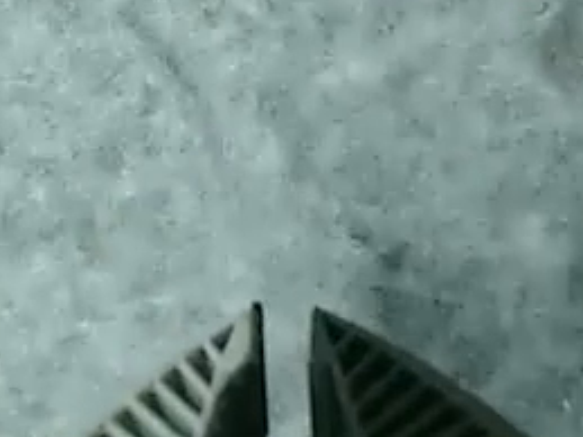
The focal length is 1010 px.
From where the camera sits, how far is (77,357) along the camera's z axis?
0.558 feet

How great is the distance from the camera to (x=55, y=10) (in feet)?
0.593

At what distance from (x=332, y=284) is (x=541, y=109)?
43 millimetres

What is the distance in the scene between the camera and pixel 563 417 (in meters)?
0.145

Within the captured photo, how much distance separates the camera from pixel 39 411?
0.560ft

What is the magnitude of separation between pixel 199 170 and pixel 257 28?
2.6cm

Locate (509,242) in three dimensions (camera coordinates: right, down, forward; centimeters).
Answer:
(3.3, 0.4, 15.3)

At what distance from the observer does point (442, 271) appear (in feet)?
0.507

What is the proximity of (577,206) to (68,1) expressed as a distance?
94 millimetres

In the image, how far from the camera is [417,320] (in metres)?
0.155

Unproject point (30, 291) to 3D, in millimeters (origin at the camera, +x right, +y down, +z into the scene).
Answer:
(-43, 12, 174)

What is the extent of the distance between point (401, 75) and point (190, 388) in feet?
0.223

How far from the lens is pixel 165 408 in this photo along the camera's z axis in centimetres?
11.3

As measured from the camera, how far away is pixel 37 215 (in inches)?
6.92

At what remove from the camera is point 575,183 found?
151mm

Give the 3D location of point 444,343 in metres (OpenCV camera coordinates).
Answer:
(0.023, 0.019, 0.153)

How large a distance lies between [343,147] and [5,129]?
6.0cm
